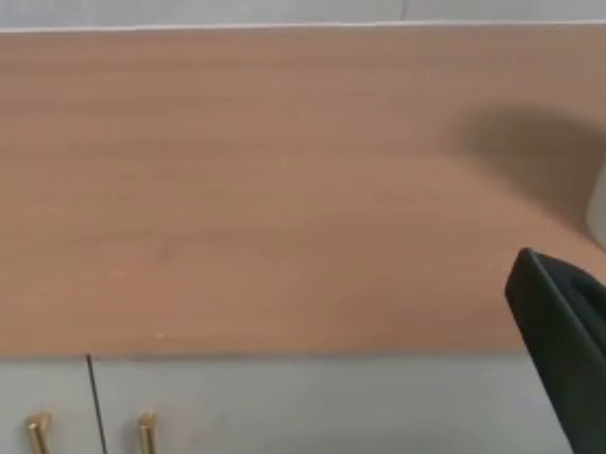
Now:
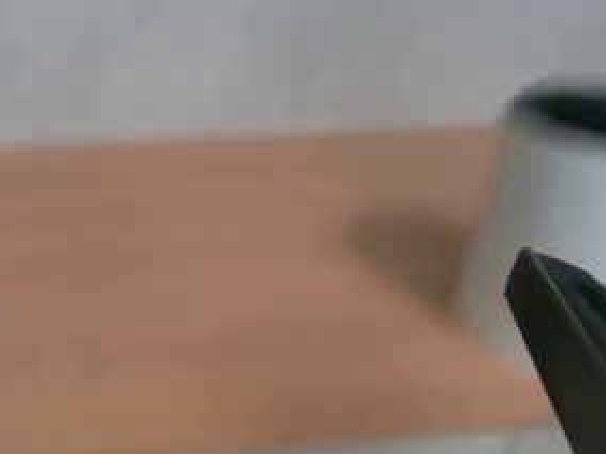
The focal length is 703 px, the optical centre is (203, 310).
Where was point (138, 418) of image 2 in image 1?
[212, 308]
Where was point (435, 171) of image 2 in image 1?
[564, 72]
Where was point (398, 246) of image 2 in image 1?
[518, 147]
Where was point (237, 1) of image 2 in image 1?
out of view
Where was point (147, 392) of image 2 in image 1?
[223, 282]
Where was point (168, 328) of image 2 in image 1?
[251, 217]
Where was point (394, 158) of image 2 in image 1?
[516, 57]
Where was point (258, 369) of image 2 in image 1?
[351, 265]
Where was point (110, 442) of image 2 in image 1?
[180, 330]
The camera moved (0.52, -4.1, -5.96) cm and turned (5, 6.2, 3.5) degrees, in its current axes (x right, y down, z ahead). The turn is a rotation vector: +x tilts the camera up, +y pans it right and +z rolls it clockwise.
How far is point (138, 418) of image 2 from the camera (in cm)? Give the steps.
In image 1: (212, 308)
Lens distortion: small
Corrected for the turn = (212, 308) rotated by (-5, -6.2, -3.5) degrees = (137, 371)
Parallax in y = 371 − 418 = -47 px
Pixels from centre = 371 − 310 = 61 px
Depth = (focal length × move down − pixels from centre × move ahead) / parallax = (703 × (-4.1) − 61 × (-5.96)) / (-47) = (-2882.3 − (-363.56)) / (-47) = -2518.74 / (-47) = 53.6 cm
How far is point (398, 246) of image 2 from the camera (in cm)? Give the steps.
In image 1: (518, 147)
Lens distortion: small
Corrected for the turn = (518, 147) rotated by (-5, -6.2, -3.5) degrees = (418, 200)
Parallax in y = 200 − 246 = -46 px
Pixels from centre = 200 − 310 = -110 px
Depth = (focal length × move down − pixels from centre × move ahead) / parallax = (703 × (-4.1) − (-110) × (-5.96)) / (-46) = (-2882.3 − 655.6) / (-46) = -3537.9 / (-46) = 76.9 cm
